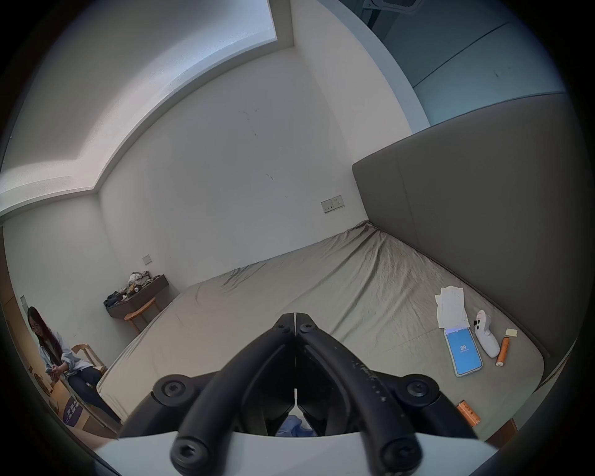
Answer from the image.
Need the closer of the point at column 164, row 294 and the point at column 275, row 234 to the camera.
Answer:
The point at column 275, row 234
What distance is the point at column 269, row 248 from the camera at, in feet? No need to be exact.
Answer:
Approximately 5 feet
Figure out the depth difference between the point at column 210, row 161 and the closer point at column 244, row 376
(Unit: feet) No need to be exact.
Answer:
Approximately 4 feet
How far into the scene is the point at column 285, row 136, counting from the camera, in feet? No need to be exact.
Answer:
Approximately 4 feet
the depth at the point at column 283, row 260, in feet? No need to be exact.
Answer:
Approximately 4 feet
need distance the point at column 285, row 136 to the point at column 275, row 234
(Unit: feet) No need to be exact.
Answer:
Approximately 3 feet
